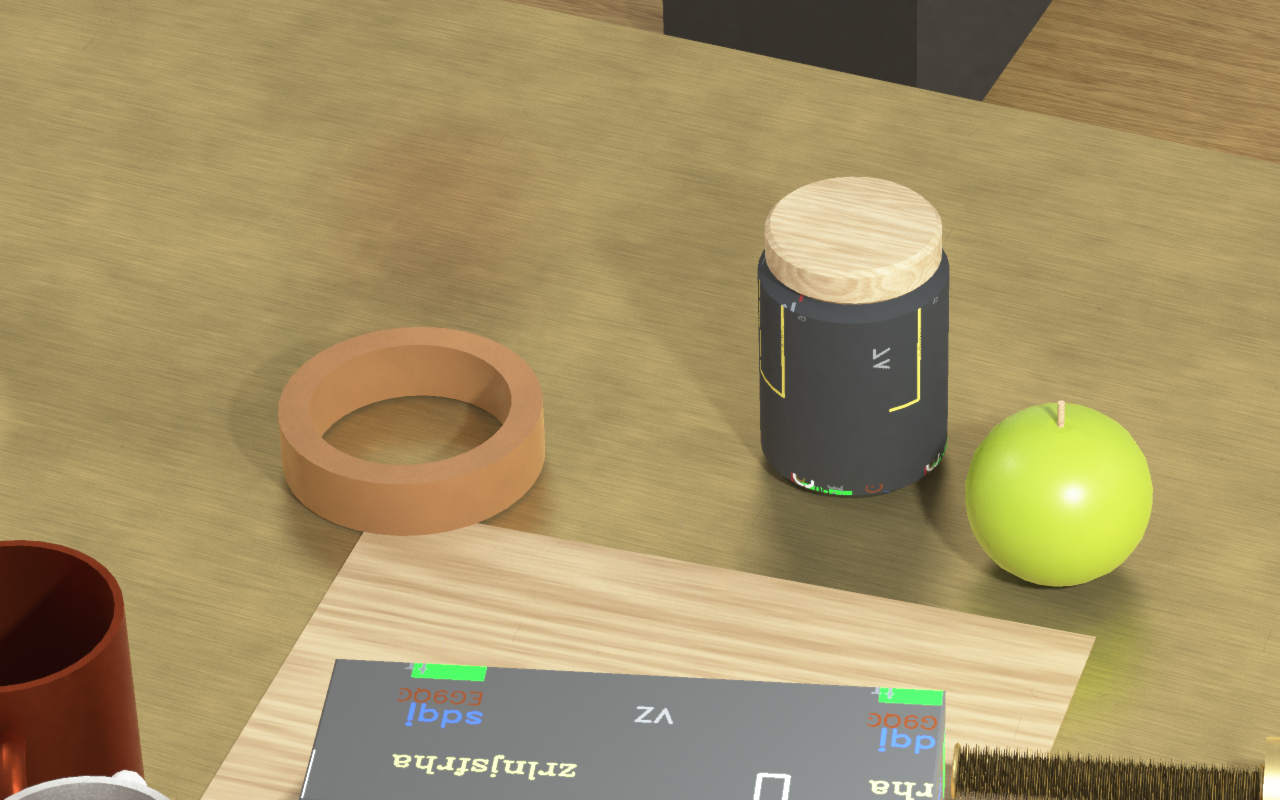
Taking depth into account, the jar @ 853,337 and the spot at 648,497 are 0.11 m apart.
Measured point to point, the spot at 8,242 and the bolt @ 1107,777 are 0.56 m apart.
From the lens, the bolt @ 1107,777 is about 1.62 m away.
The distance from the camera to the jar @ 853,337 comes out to 1.74 m.
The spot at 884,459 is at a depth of 1.77 m.
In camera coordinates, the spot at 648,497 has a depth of 1.79 m.
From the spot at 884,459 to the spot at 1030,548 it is 0.08 m.
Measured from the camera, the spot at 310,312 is 1.90 m away.
